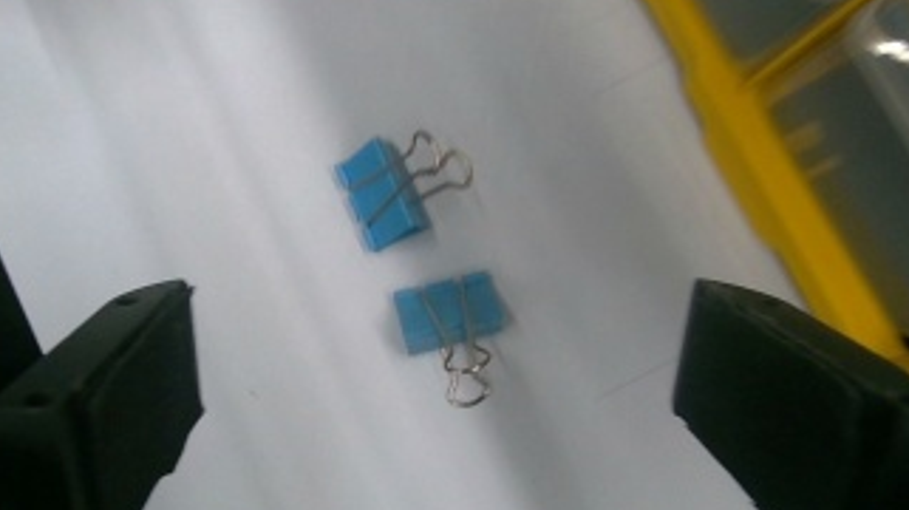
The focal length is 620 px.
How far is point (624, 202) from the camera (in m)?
0.27
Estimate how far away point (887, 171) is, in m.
0.20
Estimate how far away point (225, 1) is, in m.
0.28
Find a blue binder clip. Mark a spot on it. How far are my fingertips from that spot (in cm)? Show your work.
Where the fingertips would meet: at (435, 333), depth ≈ 11.2 cm
Blue binder clip: at (372, 174), depth ≈ 26.0 cm
Forward = object depth - fingertip depth = 26.0 - 11.2 = 14.8 cm
Right of the fingertips ≈ -1.5 cm
Down from the fingertips ≈ -5.8 cm
Distance = √(forward² + right² + down²) = √(14.8² + (-1.5)² + (-5.8)²) = 16.0 cm
